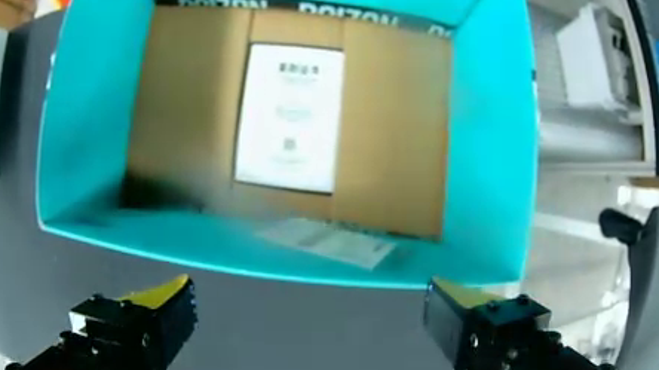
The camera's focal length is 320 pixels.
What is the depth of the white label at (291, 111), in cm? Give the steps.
Real size ≈ 16.3 cm
Endpoints: (283, 188), (298, 46)
Size in the image = sqrt((298 - 283)^2 + (188 - 46)^2) = 143 px
Depth = focal length * real size / size in the image = 320 * 16.3 / 143 = 36.5 cm
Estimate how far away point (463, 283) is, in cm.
19.2
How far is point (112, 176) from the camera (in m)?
0.31
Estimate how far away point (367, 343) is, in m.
0.35
